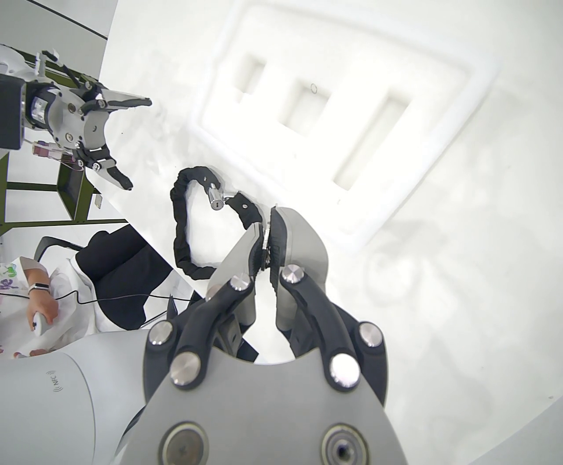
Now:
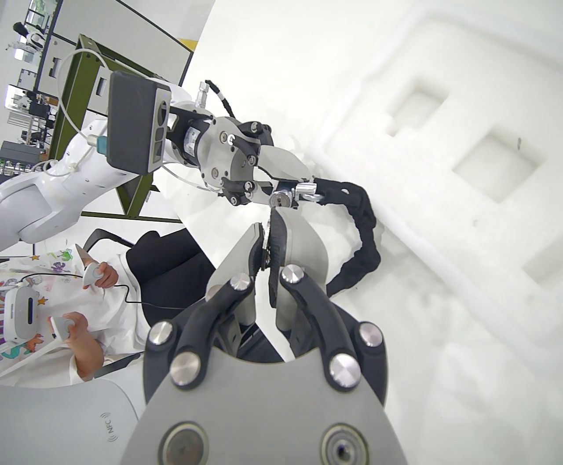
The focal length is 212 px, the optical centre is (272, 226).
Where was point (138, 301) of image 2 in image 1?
[93, 300]
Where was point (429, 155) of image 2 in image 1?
[262, 113]
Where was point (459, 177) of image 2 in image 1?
[281, 126]
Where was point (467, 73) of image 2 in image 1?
[278, 44]
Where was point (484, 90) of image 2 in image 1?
[289, 56]
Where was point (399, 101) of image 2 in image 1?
[241, 75]
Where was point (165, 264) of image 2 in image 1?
[115, 260]
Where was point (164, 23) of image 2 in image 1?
[94, 22]
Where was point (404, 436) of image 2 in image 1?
hidden
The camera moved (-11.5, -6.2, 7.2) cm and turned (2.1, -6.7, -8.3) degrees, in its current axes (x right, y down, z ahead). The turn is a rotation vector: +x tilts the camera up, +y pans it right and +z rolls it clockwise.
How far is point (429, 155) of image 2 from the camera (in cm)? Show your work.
Match in image 1: (262, 113)
Lens distortion: too large to triangulate
Depth by eye: about 19.6 cm
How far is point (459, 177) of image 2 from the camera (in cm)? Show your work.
Match in image 1: (281, 126)
Lens distortion: too large to triangulate
Depth by eye: about 18.2 cm
